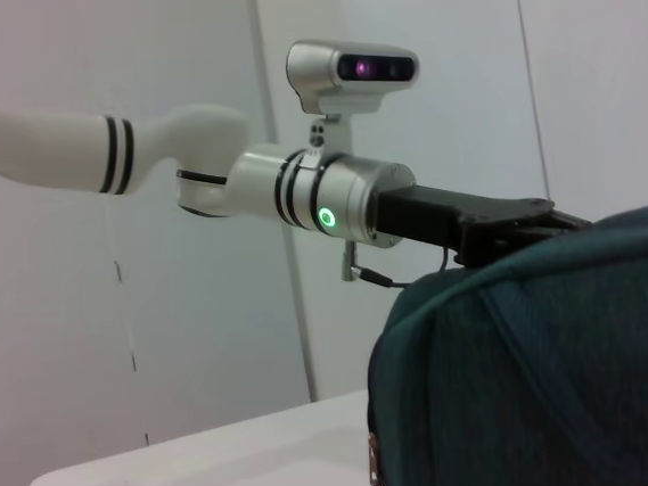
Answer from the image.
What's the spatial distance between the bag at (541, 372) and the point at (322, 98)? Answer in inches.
Somewhere around 9.9 inches.
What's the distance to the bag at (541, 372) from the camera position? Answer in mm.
The bag at (541, 372) sits about 292 millimeters away.
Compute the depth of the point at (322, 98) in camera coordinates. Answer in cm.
It's about 47.0 centimeters away.
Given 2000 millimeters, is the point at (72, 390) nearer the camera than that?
yes
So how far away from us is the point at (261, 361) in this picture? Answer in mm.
Approximately 1562 millimeters.
